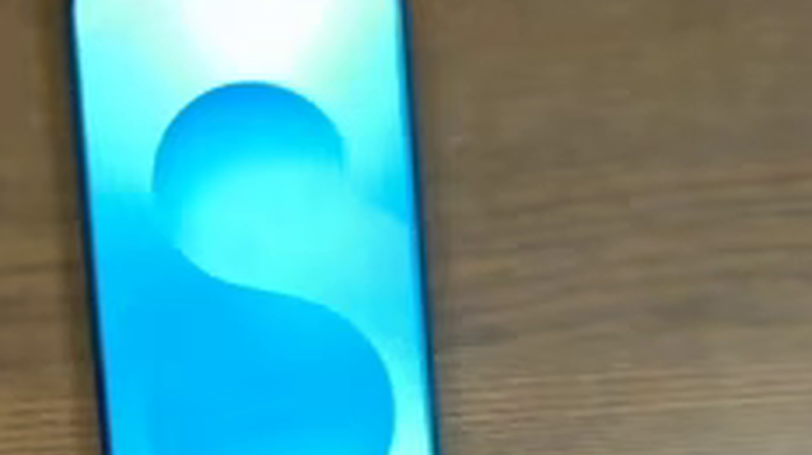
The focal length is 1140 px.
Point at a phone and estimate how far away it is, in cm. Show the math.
Position in the image: (239, 54)
Endpoints: (97, 320), (425, 295)
Size in the image = sqrt((425 - 97)^2 + (320 - 295)^2) = 329 px
True size: about 7.3 cm
Depth = focal length * true size / size in the image = 1140 * 7.3 / 329 = 25.3 cm
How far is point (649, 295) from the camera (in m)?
0.279
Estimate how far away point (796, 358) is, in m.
0.288
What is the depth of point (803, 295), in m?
0.288
